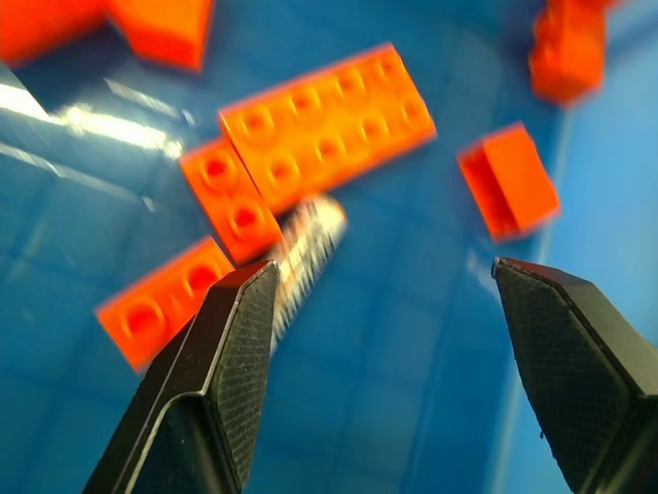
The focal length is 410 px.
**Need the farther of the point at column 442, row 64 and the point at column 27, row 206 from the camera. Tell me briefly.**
The point at column 442, row 64, I'd say.

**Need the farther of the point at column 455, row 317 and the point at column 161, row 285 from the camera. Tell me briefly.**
The point at column 455, row 317, I'd say.

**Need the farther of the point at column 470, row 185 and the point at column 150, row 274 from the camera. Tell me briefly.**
The point at column 470, row 185, I'd say.

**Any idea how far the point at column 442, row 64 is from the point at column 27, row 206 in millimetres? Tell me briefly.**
They're about 141 millimetres apart.

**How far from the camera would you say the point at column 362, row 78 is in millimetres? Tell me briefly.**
About 125 millimetres from the camera.

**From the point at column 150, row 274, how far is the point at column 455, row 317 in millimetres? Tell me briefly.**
Looks like 93 millimetres.

